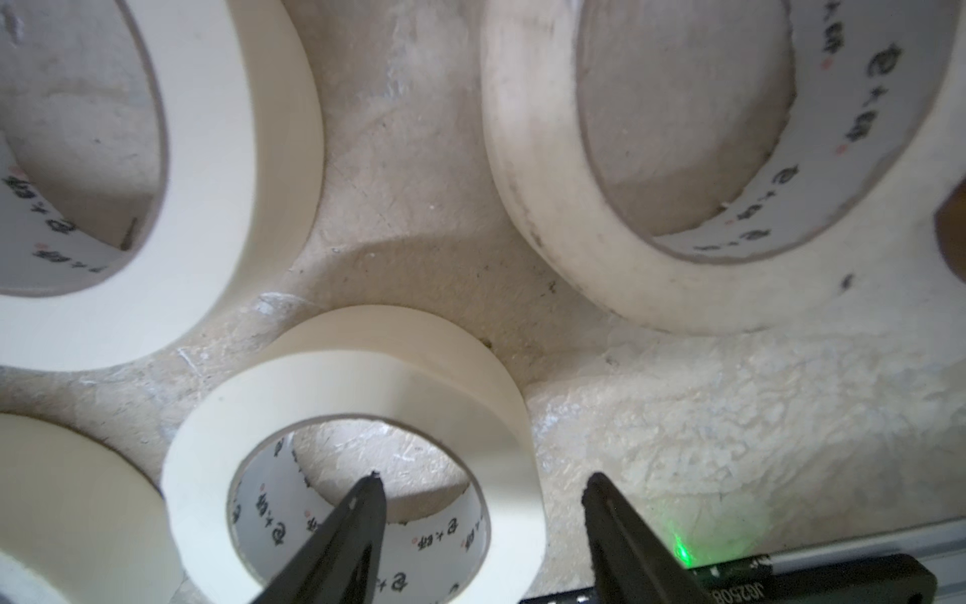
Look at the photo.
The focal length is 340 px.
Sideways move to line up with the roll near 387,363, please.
From here, 0.025 meters to the left.
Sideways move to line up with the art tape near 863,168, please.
From here, 0.094 meters to the right.
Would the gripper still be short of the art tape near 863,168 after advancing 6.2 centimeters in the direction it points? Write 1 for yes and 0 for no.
0
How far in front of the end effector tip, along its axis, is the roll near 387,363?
About 0.010 meters along the axis.
